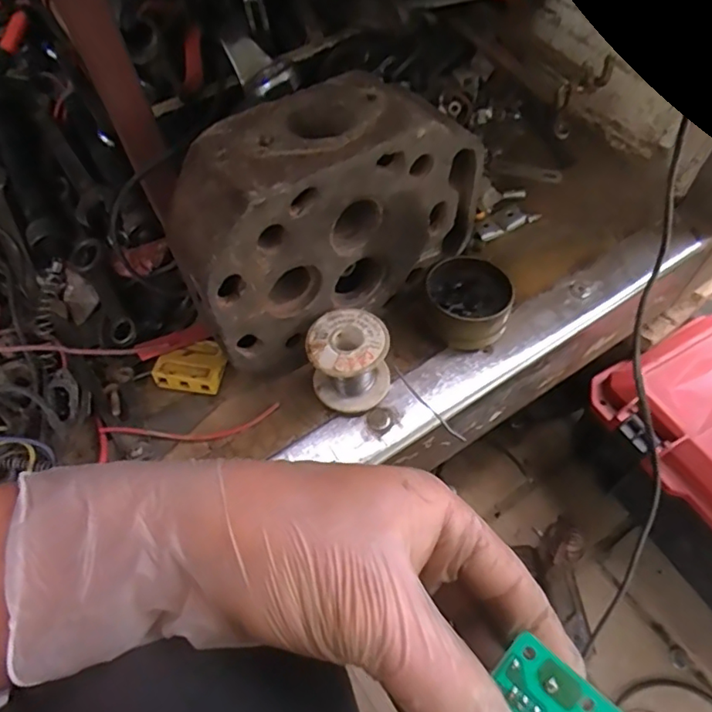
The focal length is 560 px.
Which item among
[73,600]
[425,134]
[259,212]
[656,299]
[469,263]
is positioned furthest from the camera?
[656,299]

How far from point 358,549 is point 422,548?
2.7 cm

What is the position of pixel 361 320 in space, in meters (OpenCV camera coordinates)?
(0.004, -0.024, 0.377)

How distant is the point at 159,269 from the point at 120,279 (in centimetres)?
3.0

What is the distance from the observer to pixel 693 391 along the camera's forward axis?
1.807 feet

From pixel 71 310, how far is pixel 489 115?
0.411 metres

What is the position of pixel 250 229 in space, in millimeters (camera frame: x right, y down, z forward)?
(-56, -68, 300)

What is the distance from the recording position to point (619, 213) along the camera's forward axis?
484 mm

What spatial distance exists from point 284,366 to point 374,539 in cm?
25.6

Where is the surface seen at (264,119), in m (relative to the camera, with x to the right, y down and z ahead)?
(-0.054, -0.139, 0.330)

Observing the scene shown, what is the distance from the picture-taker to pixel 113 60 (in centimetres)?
36.0

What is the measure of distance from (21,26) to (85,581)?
58.4cm

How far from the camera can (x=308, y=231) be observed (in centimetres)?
32.7

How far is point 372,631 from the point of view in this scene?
0.153 metres

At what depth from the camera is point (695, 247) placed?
47.4 cm

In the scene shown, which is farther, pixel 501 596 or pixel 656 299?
pixel 656 299

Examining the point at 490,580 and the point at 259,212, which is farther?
the point at 259,212

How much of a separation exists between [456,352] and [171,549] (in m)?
0.293

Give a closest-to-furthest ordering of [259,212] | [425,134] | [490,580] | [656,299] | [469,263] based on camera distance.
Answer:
[490,580]
[259,212]
[425,134]
[469,263]
[656,299]

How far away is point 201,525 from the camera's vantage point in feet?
0.542

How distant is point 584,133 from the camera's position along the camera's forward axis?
528 millimetres

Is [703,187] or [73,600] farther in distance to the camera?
[703,187]

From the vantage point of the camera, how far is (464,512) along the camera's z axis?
0.618 ft
